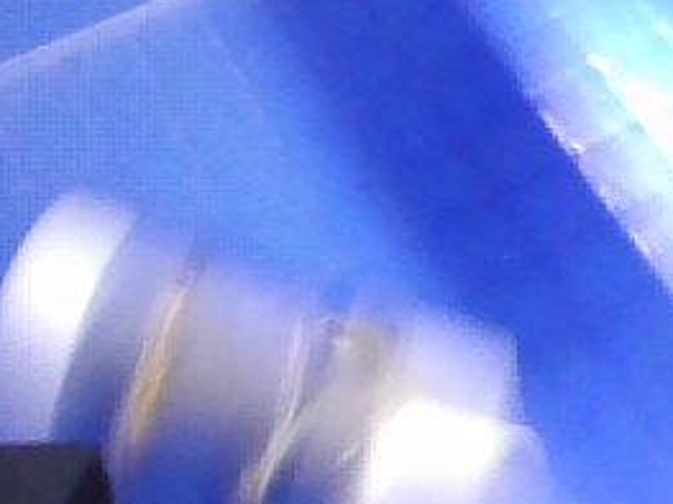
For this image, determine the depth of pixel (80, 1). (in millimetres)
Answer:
It's about 354 mm away.
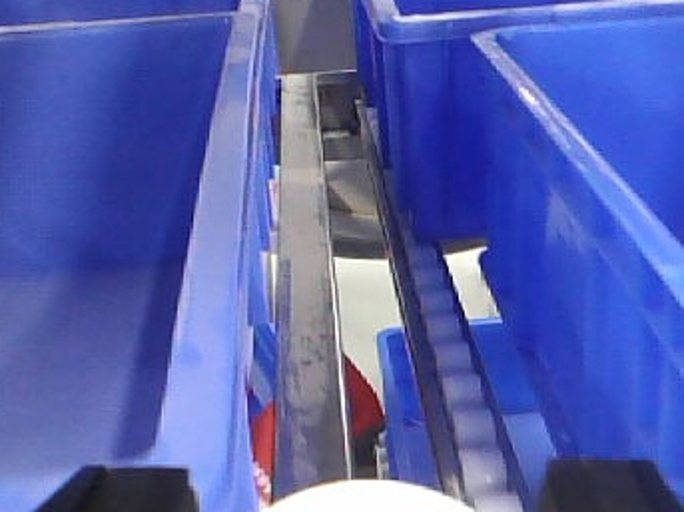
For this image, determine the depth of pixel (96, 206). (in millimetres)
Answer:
It's about 683 mm away.
